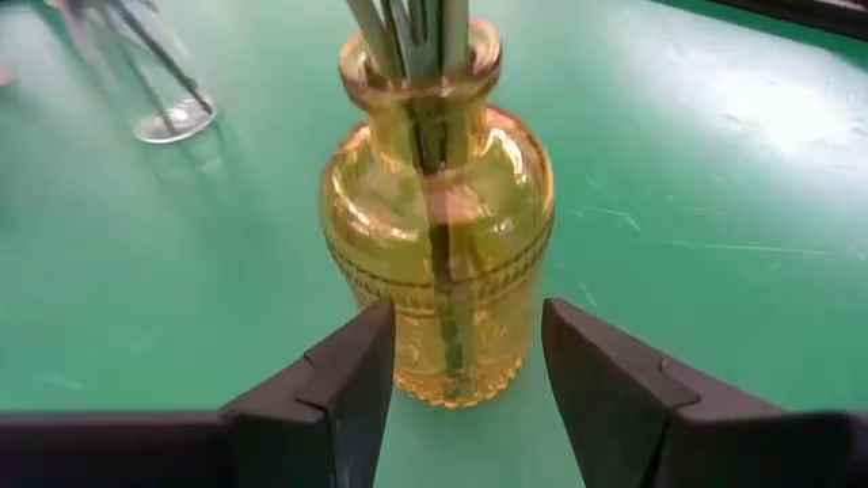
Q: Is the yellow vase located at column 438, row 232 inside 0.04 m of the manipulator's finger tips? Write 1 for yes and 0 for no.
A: 1
